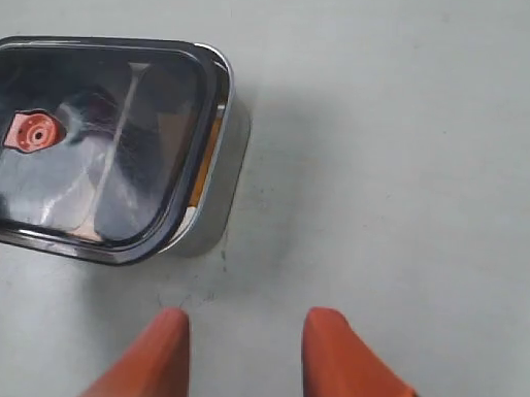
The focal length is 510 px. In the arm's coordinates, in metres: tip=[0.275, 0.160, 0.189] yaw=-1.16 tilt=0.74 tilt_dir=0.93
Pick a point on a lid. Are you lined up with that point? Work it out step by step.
Lid: at (69, 149)
Where the gripper would land if it went straight down: (385, 351)
Gap right in the image ≈ -0.175 m
Gap up in the image ≈ 0.120 m
Image right, in the arm's axes = (cos(yaw), sin(yaw)) = (cos(-1.16), sin(-1.16)) = (0.399, -0.917)
Image up, in the arm's axes = (-sin(yaw), cos(yaw)) = (0.917, 0.399)
Move = gap right * image right + gap up * image up = -0.175 * (0.399, -0.917) + 0.120 * (0.917, 0.399) = (0.040, 0.208) m
New position = tip + move = (0.275, 0.160) + (0.040, 0.208) = (0.315, 0.368) m
Distance to move = sqrt(0.040^2 + 0.208^2) = 0.212 m
Lined up (within 0.02 m)? 0.212 >= 0.02, so no
